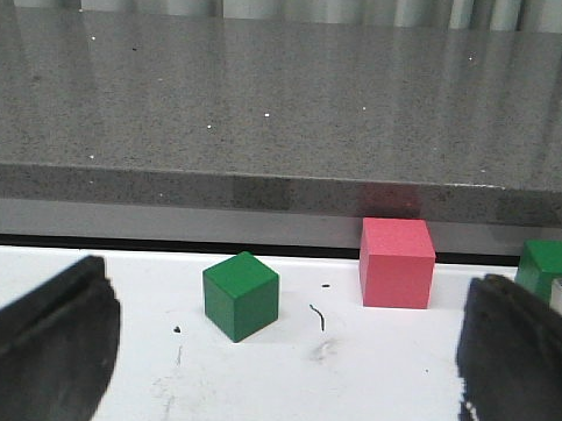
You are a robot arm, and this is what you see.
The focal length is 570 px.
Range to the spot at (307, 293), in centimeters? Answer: Depth: 54 centimeters.
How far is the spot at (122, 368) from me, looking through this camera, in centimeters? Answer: Approximately 46 centimeters.
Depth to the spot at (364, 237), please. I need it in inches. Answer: It's about 21 inches away.
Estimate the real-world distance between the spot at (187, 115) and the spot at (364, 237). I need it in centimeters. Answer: My estimate is 27 centimeters.
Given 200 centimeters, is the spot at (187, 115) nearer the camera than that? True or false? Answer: true
